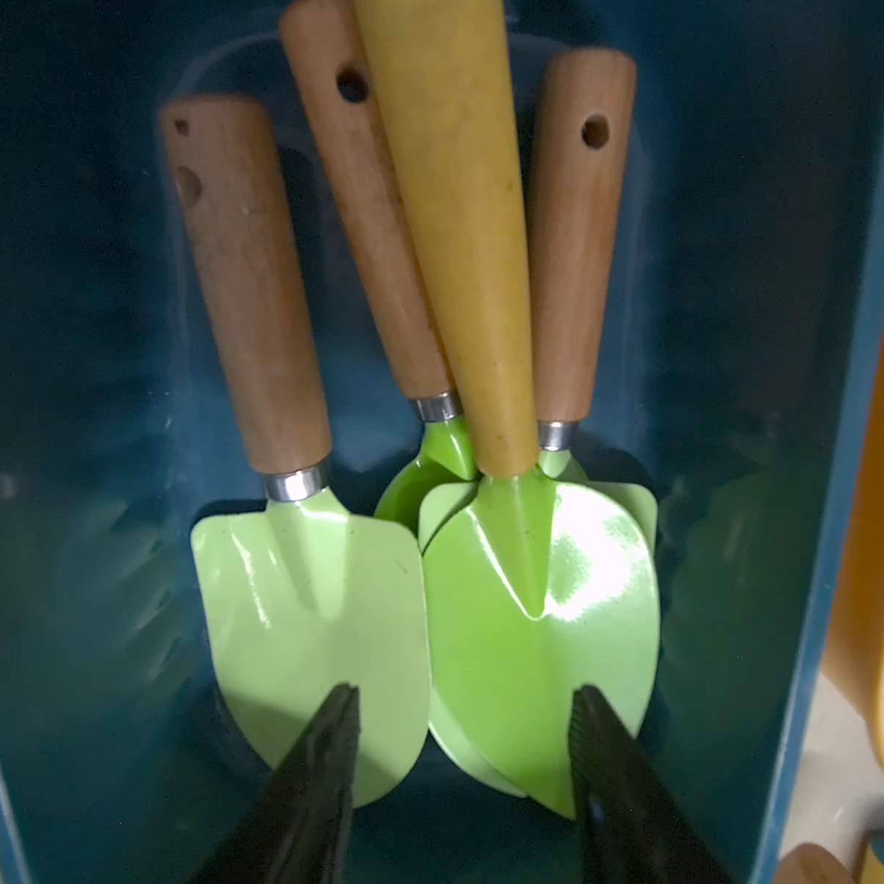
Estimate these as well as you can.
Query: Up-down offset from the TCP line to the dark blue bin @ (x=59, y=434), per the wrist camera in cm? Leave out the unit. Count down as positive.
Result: -4.1
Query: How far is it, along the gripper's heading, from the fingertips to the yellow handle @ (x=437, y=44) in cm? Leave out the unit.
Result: 3.4
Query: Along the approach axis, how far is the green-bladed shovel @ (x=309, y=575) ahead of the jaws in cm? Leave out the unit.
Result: 4.7
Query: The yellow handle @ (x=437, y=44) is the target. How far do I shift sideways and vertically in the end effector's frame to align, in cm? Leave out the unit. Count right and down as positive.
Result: -0.6, -10.4
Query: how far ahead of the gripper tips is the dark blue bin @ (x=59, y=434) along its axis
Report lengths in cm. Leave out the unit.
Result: 3.0
